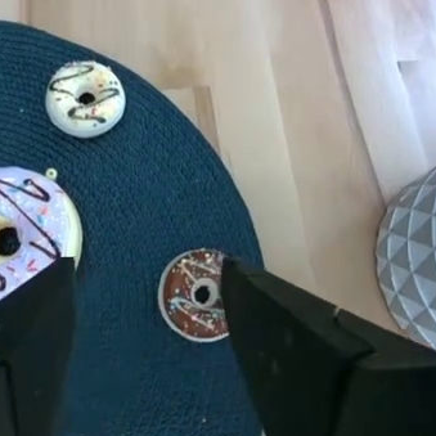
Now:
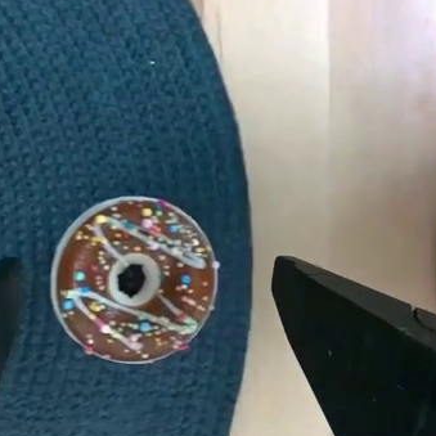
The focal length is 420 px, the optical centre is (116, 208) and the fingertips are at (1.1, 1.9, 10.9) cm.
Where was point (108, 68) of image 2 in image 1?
[173, 185]
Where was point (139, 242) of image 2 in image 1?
[205, 271]
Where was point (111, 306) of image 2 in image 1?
[194, 306]
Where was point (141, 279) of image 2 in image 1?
[207, 294]
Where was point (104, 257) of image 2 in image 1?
[188, 280]
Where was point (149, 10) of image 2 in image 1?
[191, 154]
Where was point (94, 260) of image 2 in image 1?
[183, 282]
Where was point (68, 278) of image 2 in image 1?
[170, 292]
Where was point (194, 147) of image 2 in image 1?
[225, 222]
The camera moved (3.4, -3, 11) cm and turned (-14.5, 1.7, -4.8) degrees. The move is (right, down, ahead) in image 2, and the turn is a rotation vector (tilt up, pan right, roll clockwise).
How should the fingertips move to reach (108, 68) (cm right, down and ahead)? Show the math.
In image 1: (173, 185)
Lens distortion: small
Without the rotation = (173, 185) rotated by (14.5, -1.7, 4.8) degrees = (169, 80)
Parallax in x = 169 − 108 = 61 px
Pixels from centre = 169 − 116 = 53 px
Depth = (focal length × move right − pixels from centre × move ahead) / parallax = (420 × 3.4 − 53 × 11) / 61 = (1428 − 583) / 61 = 845 / 61 = 13.9 cm
Right of the camera = (x − centre x) × depth / focal length = (108 − 116) × 13.9 / 420 = -0.3 cm
Down from the camera = (y − centre y) × depth / focal length = (68 − 208) × 13.9 / 420 = -4.6 cm
From the fingertips = (right, down, depth) − fingertips = (-0.3, -4.6, 13.9) − (1.1, 1.9, 10.9) = (-1.4, -6.5, 3.0) cm
Is that point where the fingertips would close? no
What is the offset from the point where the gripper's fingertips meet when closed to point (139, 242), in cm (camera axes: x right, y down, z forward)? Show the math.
In image 1: (205, 271)
Lens distortion: small
Without the rotation = (205, 271) rotated by (14.5, -1.7, 4.8) degrees = (190, 171)
Parallax in y = 171 − 242 = -71 px
Pixels from centre = 171 − 208 = -37 px
Depth = (focal length × move down − pixels from centre × move ahead) / parallax = (420 × (-3) − (-37) × 11) / (-71) = (-1260 − (-407)) / (-71) = -853 / (-71) = 12.0 cm
Right of the camera = (x − centre x) × depth / focal length = (139 − 116) × 12.0 / 420 = 0.7 cm
Down from the camera = (y − centre y) × depth / focal length = (242 − 208) × 12.0 / 420 = 1.0 cm
From the fingertips = (right, down, depth) − fingertips = (0.7, 1.0, 12.0) − (1.1, 1.9, 10.9) = (-0.4, -0.9, 1.1) cm
Is that point where the fingertips would close? maybe
